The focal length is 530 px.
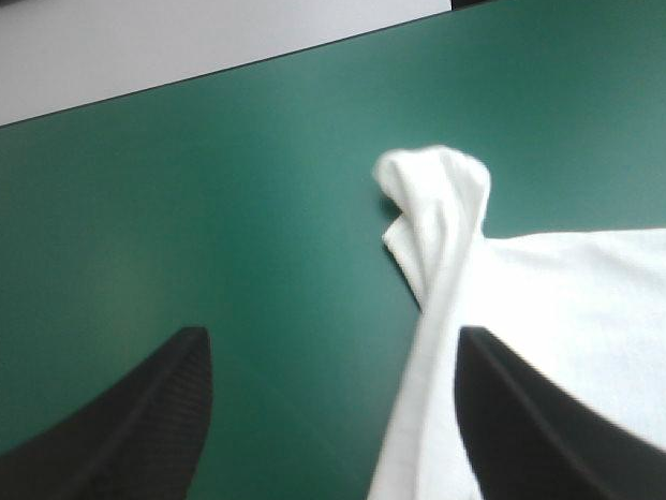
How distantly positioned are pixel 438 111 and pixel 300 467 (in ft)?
0.711

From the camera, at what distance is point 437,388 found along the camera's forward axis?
0.256 metres

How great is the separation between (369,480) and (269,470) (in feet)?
0.151

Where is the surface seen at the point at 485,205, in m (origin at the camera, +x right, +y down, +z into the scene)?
(0.082, -0.024, 0.285)

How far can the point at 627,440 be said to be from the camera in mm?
76

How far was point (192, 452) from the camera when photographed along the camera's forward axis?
0.108 meters

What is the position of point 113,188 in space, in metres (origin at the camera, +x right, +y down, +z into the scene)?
(-0.138, -0.039, 0.334)

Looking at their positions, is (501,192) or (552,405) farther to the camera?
(501,192)

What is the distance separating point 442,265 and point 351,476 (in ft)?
0.364

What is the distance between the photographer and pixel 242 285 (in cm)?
29.4

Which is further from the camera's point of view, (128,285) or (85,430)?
(128,285)

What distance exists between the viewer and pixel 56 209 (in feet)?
1.093

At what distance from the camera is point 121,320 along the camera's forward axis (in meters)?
0.294

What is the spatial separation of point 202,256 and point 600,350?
8.32 inches

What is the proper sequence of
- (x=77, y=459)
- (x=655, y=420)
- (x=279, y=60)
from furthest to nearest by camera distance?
(x=279, y=60) → (x=655, y=420) → (x=77, y=459)

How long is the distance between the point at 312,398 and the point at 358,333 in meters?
0.039

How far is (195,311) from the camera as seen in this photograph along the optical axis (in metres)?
0.291

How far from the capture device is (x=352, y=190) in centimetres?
31.1

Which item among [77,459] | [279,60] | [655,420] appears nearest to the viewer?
[77,459]

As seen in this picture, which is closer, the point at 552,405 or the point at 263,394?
the point at 552,405

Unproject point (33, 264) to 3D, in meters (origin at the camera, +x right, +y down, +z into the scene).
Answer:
(-0.177, 0.008, 0.317)

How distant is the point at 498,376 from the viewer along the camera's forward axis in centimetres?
9.5

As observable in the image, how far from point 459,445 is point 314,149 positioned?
18.4 centimetres
